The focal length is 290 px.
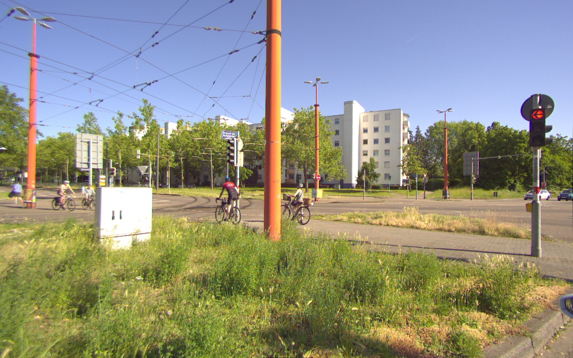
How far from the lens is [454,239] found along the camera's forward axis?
812 cm

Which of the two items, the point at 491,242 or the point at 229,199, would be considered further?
the point at 229,199

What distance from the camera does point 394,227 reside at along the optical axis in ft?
34.1

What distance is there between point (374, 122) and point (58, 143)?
7033cm

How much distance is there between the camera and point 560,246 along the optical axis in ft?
24.5

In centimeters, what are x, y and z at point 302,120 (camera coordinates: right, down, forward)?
(268, -1093, 5547)

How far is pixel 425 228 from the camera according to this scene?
34.1 ft

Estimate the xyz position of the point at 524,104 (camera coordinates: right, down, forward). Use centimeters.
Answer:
(552, -172, 689)

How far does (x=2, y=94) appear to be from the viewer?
2162 inches

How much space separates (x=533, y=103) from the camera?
21.5ft

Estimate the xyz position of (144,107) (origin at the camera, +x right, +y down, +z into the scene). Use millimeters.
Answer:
(-22036, -10775, 44983)

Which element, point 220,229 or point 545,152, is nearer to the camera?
point 220,229

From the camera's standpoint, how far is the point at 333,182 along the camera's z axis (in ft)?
220

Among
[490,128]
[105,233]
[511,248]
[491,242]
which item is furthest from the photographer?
[490,128]

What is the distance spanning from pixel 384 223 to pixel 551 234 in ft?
16.8

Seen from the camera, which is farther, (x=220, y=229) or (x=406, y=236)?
(x=406, y=236)

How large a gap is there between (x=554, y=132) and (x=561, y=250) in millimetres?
85351

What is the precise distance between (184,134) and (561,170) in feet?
256

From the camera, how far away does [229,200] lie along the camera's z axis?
1200 cm

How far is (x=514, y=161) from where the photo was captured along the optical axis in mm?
54979

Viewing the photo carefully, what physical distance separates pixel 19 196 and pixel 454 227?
30174 mm

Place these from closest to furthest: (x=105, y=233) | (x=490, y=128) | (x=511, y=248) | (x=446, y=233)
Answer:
(x=105, y=233) < (x=511, y=248) < (x=446, y=233) < (x=490, y=128)

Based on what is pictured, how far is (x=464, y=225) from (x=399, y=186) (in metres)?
57.3
